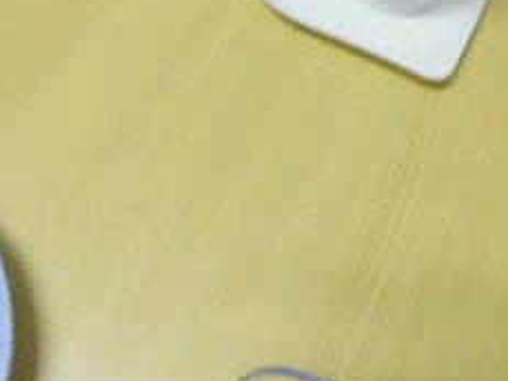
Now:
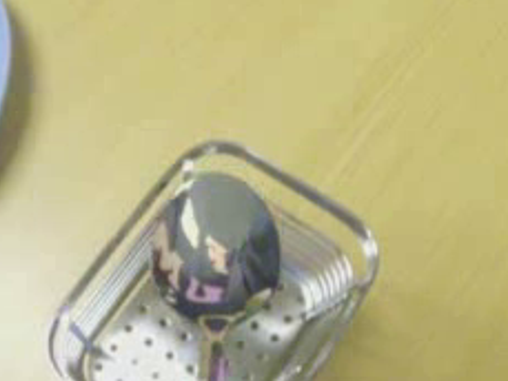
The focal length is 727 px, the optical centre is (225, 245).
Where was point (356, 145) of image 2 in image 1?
[378, 290]
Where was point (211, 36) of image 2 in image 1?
[204, 205]
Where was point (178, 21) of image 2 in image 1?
[166, 194]
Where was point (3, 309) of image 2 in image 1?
out of view
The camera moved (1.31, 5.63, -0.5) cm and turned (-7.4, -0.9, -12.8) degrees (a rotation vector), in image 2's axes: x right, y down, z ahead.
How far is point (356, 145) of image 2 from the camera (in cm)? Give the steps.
In image 1: (378, 290)
Lens distortion: too large to triangulate
Depth ≈ 36.9 cm
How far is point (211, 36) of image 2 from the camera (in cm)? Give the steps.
In image 1: (204, 205)
Lens distortion: too large to triangulate
Depth ≈ 37.9 cm
